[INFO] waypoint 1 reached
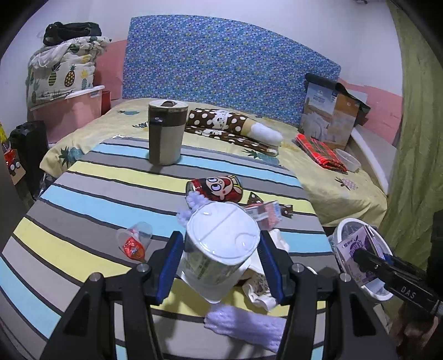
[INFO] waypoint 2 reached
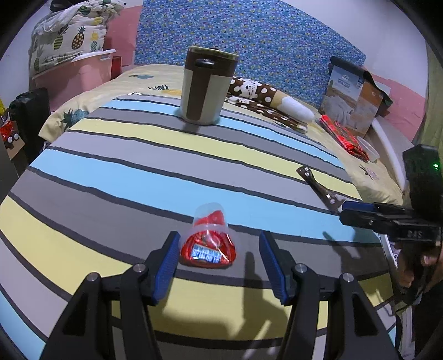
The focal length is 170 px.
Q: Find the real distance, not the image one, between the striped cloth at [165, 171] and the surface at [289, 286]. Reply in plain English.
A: About 6.5 inches.
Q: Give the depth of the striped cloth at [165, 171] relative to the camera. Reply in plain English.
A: The depth is 7.3 inches.
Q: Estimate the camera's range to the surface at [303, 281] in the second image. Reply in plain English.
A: Depth: 2.5 inches.
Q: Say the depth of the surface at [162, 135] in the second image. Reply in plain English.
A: I'd estimate 9.3 inches.
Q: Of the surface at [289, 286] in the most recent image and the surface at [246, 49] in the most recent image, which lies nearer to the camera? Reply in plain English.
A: The surface at [289, 286] in the most recent image is closer to the camera.
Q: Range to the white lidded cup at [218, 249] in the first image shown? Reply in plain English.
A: Looks like 3.8 inches.
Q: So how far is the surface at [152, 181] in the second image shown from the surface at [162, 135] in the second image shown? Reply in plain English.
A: Best guess: 3.9 inches.
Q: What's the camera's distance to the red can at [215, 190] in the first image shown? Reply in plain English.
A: The depth is 10.3 inches.
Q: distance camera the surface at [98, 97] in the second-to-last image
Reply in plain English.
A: Looks like 32.1 inches.
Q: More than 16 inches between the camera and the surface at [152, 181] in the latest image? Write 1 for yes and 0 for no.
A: 0
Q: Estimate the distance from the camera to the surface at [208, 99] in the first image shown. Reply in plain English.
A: I'd estimate 50.1 inches.
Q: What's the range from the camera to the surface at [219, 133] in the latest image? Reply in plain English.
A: Maybe 10.9 inches.
